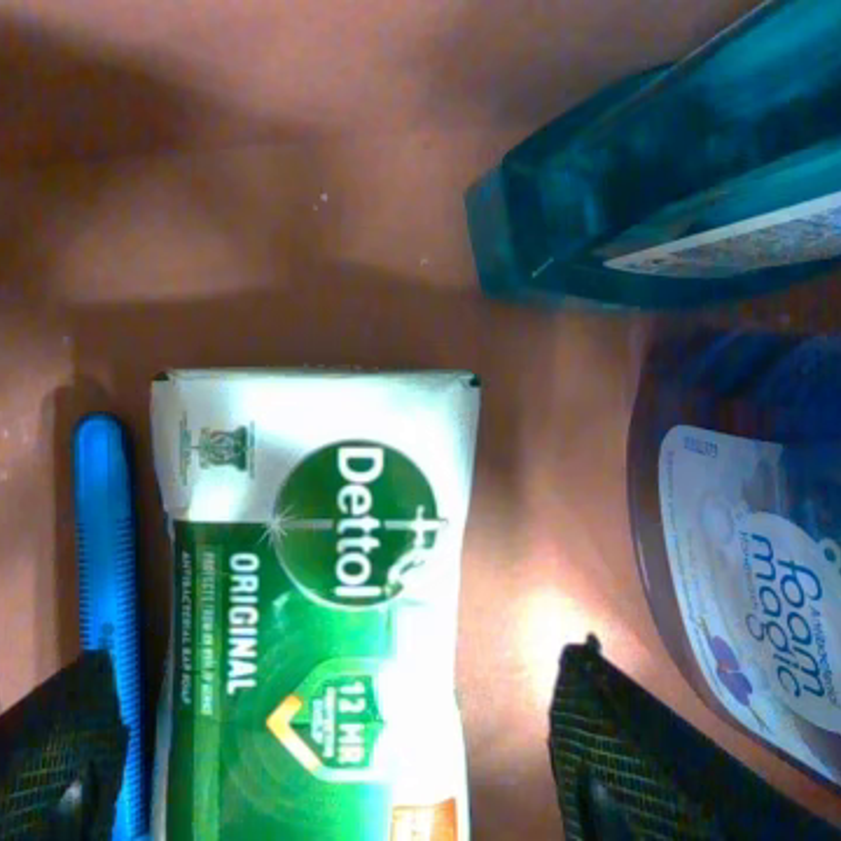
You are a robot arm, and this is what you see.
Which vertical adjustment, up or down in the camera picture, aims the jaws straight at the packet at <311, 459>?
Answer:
Up
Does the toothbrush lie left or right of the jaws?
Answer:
Left
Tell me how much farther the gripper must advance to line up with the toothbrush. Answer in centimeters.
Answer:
5.3 cm
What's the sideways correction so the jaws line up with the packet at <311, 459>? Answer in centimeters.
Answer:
Left: 0.4 cm
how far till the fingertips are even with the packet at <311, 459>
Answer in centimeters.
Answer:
3.8 cm
